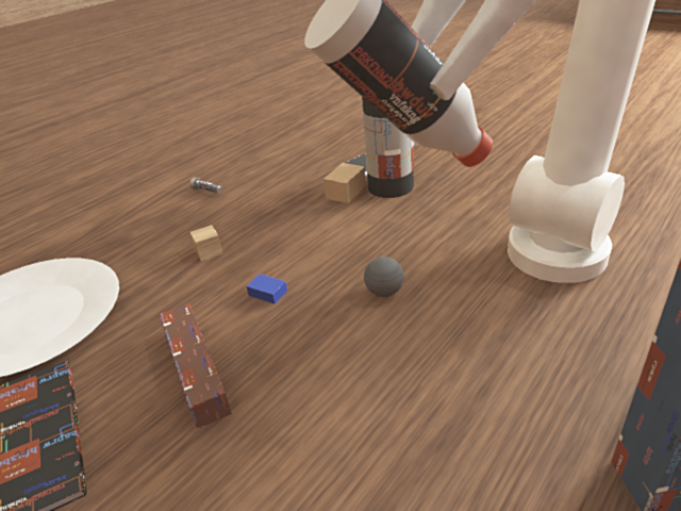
From where the picture was taken, the cube @ (x=206, y=243) is about 87.2 centimeters away.
The image puts the box @ (x=195, y=366) at a depth of 63.7 centimeters.
Ranking the spot at (x=671, y=135) and the ball @ (x=383, y=277) by depth, the farther comes out as the spot at (x=671, y=135).
In this photo, of the block @ (x=266, y=289) and the spot at (x=282, y=139), the one closer to the camera is the block @ (x=266, y=289).
The depth of the spot at (x=76, y=497) is 55.2 centimeters.
The image puts the spot at (x=322, y=152) at a depth of 118.9 centimeters.
The scene depth at the spot at (x=44, y=409) is 64.0 centimeters.
